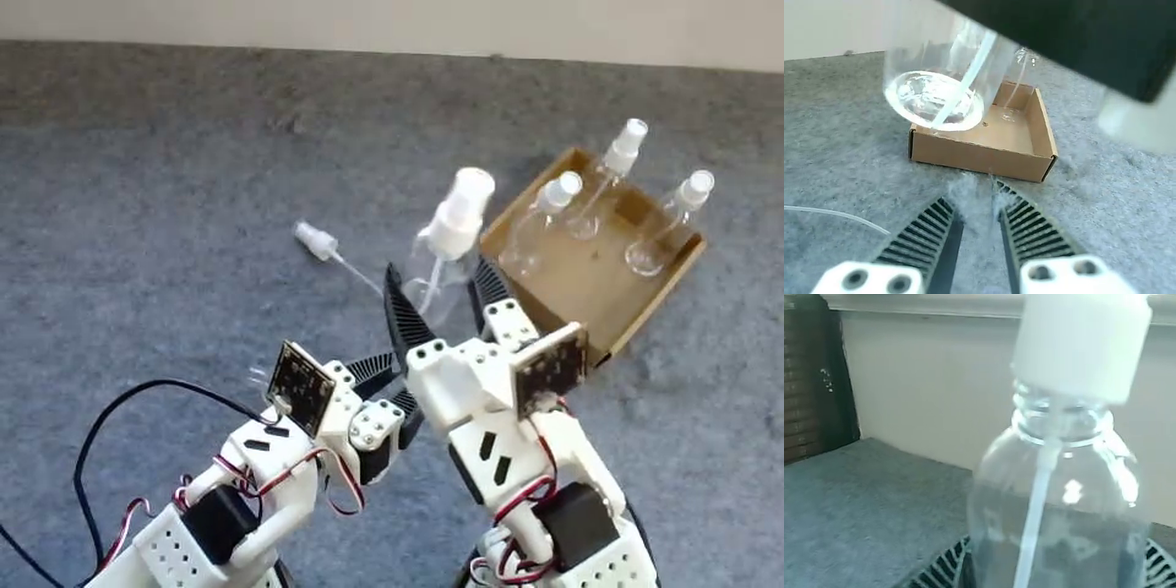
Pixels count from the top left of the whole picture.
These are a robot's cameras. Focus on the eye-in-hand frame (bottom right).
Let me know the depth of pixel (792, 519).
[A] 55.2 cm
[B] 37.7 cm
A
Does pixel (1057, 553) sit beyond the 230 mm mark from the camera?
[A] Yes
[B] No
B
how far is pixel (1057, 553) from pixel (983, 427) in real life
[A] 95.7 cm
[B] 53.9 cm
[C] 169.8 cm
B
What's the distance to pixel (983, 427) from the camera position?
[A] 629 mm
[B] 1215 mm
A
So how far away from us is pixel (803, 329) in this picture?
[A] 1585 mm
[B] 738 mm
B
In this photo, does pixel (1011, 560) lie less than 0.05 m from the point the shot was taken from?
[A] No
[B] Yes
A
